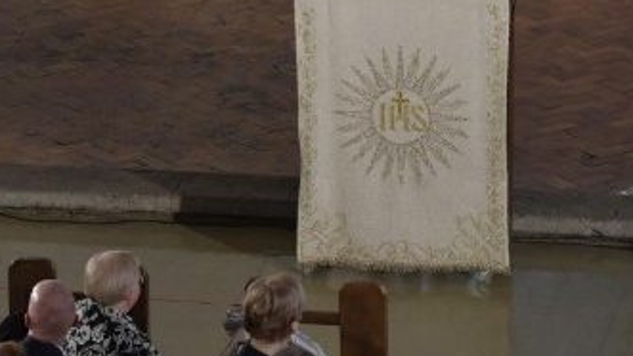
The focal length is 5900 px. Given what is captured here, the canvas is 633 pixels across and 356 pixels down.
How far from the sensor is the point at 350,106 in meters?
21.2

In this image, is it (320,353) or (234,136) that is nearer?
(320,353)

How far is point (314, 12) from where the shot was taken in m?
21.1

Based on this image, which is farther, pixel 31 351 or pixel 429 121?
pixel 429 121

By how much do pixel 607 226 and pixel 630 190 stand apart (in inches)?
29.9

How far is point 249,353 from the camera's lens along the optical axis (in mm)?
16591

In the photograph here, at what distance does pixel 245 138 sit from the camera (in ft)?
79.5

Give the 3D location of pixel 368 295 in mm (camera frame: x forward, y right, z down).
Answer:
(17578, 154, 350)

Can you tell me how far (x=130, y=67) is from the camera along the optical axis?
1016 inches

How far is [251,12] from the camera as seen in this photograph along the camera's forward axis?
88.7 feet

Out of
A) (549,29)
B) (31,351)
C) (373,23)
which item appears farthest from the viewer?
(549,29)

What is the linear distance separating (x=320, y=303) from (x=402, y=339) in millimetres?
695

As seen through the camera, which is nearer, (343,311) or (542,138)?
(343,311)

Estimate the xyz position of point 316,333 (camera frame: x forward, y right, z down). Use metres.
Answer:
(20.86, 0.00, 0.55)

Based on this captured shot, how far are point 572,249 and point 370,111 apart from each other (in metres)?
1.30

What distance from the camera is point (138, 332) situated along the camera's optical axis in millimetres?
17041

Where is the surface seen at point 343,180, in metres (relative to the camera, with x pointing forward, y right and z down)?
(21.42, 0.10, 0.01)

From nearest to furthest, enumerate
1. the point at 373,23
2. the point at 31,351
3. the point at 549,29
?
the point at 31,351
the point at 373,23
the point at 549,29

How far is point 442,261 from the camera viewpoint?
2138cm

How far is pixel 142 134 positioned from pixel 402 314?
3.58m

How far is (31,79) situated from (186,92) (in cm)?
79

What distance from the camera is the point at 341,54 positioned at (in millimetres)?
21113

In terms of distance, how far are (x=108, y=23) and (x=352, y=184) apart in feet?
18.1
